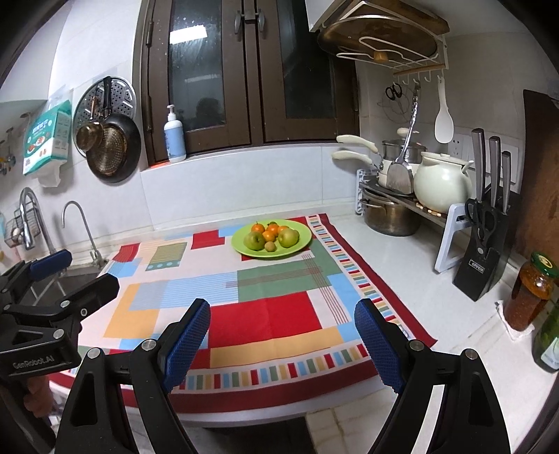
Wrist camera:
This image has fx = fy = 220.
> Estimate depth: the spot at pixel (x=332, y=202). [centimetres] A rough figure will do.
It's about 74 centimetres away.
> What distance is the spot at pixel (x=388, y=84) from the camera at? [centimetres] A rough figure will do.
The spot at pixel (x=388, y=84) sits about 52 centimetres away.
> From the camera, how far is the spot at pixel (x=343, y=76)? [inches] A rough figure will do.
Close to 23 inches.
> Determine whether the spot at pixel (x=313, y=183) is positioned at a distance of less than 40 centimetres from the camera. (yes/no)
no
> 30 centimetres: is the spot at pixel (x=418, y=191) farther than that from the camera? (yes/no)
yes
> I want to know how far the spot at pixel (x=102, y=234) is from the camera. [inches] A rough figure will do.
24 inches, roughly.
